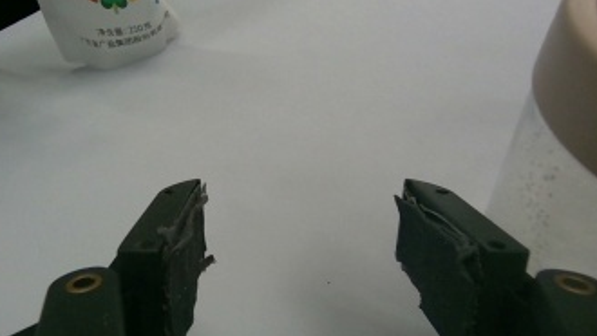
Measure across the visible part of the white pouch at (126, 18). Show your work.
Real size ≈ 8.5 cm
Opposite edges: (46, 18), (176, 18)
Size in pixels = 176 - 46 = 130 px
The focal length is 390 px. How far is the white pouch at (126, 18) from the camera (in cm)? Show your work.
Depth = focal length × real size / size in pixels = 390 × 8.5 / 130 = 25.5 cm
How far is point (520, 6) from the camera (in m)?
0.25
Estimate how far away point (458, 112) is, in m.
0.19
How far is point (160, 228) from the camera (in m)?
0.08
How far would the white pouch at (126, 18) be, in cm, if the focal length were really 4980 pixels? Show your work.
Depth = focal length × real size / size in pixels = 4980 × 8.5 / 130 = 325.6 cm
